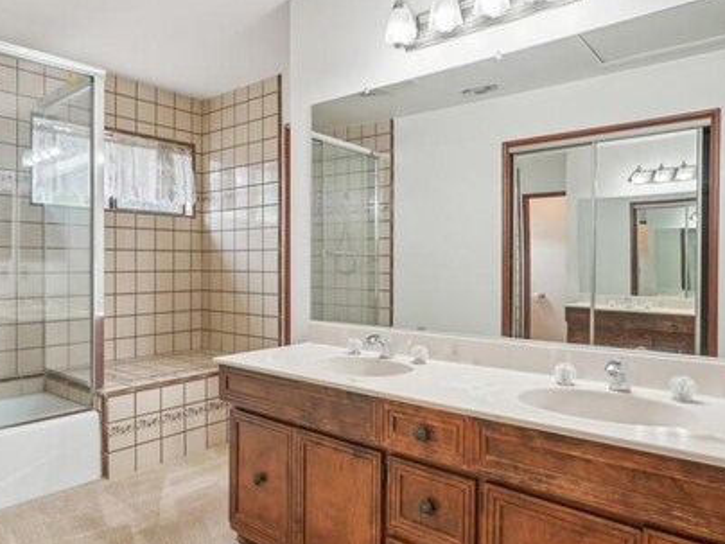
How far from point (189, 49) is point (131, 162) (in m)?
0.94

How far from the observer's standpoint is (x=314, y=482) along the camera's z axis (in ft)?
5.82

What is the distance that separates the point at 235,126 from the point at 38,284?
1.69 meters

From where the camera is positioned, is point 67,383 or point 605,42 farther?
point 67,383

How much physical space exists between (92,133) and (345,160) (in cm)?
154

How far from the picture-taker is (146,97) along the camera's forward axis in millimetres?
3586

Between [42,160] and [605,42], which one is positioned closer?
[605,42]

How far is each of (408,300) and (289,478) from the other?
0.85 metres

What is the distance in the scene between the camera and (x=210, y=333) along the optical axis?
3887mm

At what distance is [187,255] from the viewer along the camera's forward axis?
3.84m

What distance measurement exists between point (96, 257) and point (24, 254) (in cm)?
49

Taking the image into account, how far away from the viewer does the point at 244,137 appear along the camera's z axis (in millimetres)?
3629

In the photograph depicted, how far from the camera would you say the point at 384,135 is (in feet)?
7.39

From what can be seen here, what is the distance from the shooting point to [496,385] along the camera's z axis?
5.40ft

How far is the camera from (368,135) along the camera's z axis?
230 cm

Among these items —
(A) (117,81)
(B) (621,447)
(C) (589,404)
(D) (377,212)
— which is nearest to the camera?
(B) (621,447)

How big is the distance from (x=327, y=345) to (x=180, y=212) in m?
1.99

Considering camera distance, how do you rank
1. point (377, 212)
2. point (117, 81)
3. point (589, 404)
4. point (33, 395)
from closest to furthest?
point (589, 404) < point (377, 212) < point (33, 395) < point (117, 81)

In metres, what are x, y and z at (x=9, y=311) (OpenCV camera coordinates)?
(-2.08, 0.23, 2.90)

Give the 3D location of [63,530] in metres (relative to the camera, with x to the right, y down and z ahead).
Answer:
(-1.31, 1.12, 2.17)

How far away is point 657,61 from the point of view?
5.39 ft

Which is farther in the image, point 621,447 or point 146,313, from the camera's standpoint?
point 146,313

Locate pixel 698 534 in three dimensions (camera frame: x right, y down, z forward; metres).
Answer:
(0.69, 0.54, 1.11)
